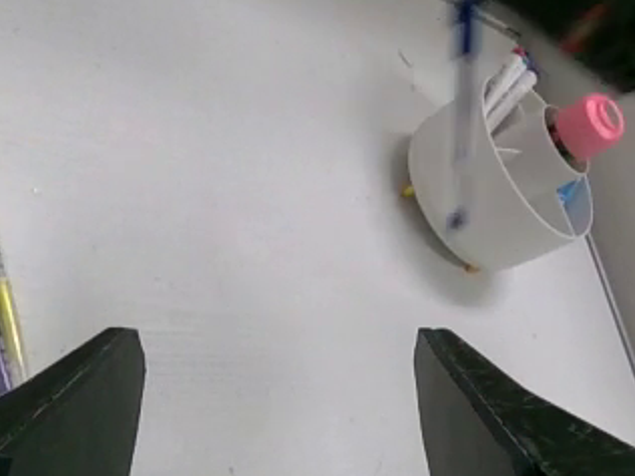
Guess how far the point at (230, 233) is from the lens. Estimated at 487 mm.
What is the distance between the point at (230, 233) and the point at (189, 223), measured point to point? The distance is about 30 mm.
What's the camera depth reading for the point at (189, 223)? 467 mm from the camera.
Between the point at (509, 464) and the point at (473, 238), how far is it? Around 544 mm, point to point.
